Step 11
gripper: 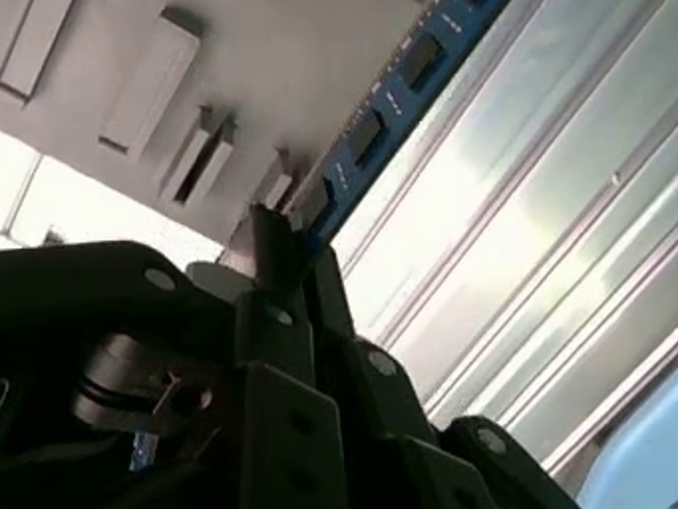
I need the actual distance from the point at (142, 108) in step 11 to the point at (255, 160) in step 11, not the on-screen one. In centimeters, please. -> Straight line: 5.1 cm.
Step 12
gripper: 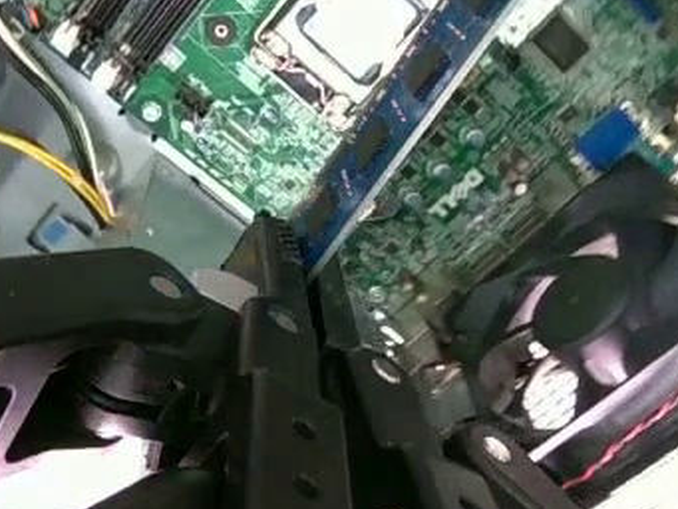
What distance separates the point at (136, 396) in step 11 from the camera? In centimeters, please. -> The point at (136, 396) in step 11 sits about 10.8 cm away.
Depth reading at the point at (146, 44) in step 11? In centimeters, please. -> I'd estimate 29.6 cm.
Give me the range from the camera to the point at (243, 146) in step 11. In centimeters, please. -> Close to 32.1 cm.
